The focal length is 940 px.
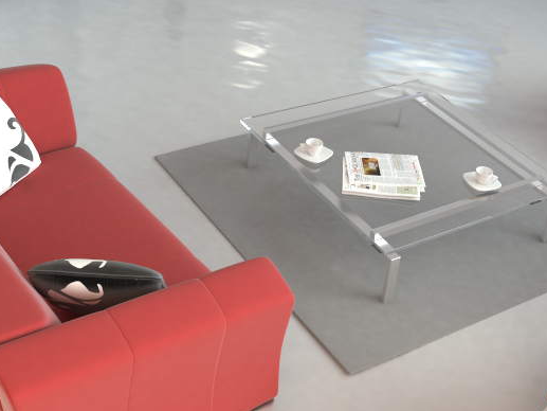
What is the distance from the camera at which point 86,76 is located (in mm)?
5348

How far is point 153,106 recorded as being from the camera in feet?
16.8

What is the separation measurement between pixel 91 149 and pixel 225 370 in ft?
6.67

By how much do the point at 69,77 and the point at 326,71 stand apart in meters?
1.49

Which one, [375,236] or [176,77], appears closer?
[375,236]

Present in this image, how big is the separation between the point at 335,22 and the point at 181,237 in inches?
103

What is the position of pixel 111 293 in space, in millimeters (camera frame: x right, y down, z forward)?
(-478, 262, 2871)

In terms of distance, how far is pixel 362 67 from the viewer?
5732 millimetres

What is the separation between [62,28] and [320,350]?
309 centimetres

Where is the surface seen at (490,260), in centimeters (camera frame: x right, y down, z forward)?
(98, 25, 420)

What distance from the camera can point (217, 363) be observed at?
2.96 meters

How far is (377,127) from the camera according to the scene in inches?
179

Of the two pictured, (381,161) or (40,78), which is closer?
(40,78)

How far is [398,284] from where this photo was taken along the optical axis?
401 centimetres

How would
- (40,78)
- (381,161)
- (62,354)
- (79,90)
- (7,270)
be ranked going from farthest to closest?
(79,90) > (381,161) > (40,78) > (7,270) > (62,354)

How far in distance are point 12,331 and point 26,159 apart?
131 centimetres

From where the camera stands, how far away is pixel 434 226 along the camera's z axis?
12.8 ft

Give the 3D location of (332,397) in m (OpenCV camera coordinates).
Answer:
(0.22, 0.70, 3.47)

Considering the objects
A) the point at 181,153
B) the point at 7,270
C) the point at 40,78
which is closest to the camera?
the point at 7,270

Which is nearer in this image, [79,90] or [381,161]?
[381,161]

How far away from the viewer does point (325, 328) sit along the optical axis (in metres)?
3.75

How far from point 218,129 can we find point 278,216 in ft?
2.72

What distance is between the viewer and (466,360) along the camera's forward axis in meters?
3.66
